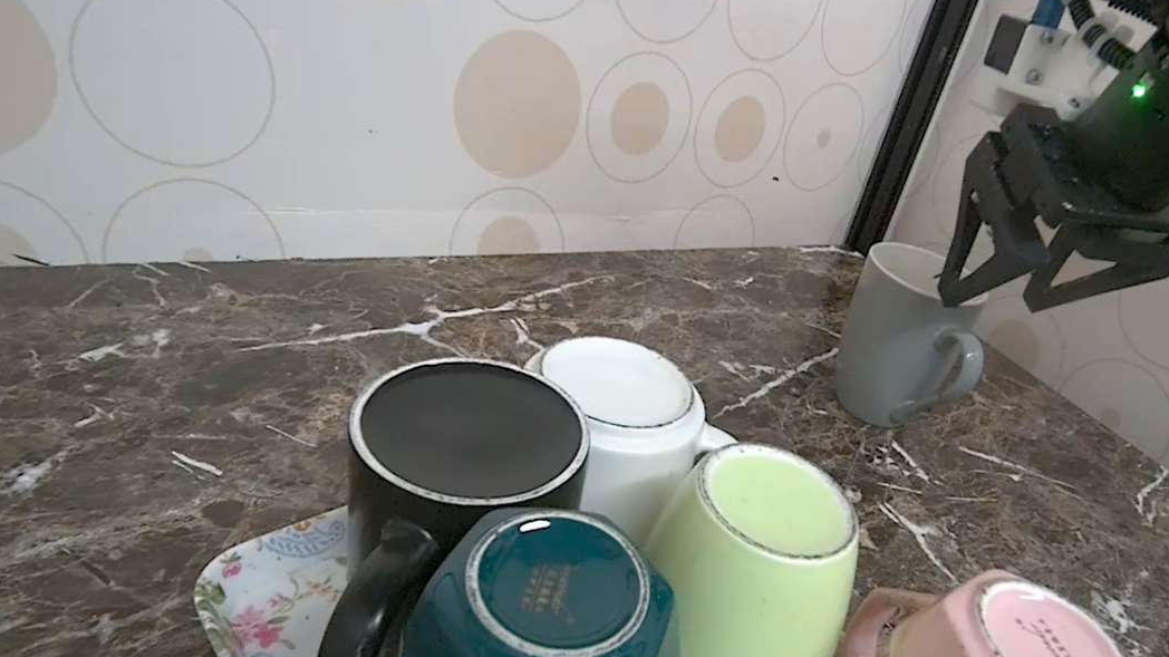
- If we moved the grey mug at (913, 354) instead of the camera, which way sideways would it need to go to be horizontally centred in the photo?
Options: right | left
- left
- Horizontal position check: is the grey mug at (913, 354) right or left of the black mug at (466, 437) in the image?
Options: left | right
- right
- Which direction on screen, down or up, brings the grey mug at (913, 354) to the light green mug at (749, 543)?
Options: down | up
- down
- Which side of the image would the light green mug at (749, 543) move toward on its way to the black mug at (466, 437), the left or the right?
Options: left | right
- left
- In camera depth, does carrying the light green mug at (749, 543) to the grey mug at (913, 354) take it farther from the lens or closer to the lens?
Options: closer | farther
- farther
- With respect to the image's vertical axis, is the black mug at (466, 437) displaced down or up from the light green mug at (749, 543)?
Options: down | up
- up
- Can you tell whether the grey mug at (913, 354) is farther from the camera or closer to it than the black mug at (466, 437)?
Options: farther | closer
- farther
